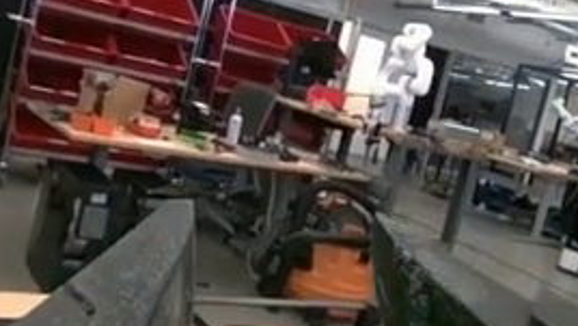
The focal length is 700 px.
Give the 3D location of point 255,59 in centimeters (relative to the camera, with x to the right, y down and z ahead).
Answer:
(-23.0, -67.5, 451.0)

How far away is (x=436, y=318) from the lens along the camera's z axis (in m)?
0.085

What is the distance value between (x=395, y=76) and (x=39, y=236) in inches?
75.22

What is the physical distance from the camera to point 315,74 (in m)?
4.528

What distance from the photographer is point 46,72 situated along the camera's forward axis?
3900 millimetres

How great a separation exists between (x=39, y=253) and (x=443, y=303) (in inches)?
120.76

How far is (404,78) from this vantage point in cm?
361.1

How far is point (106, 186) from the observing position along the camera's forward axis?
2.873m

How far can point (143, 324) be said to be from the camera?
69 millimetres

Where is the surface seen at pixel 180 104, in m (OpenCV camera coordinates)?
(-0.606, -0.321, 3.781)

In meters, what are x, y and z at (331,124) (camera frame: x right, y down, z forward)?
(0.226, -0.228, 4.065)

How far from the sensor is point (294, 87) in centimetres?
442.8

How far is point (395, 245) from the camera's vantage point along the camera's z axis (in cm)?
9.6

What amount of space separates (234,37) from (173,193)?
5.138 ft

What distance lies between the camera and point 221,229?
4111mm
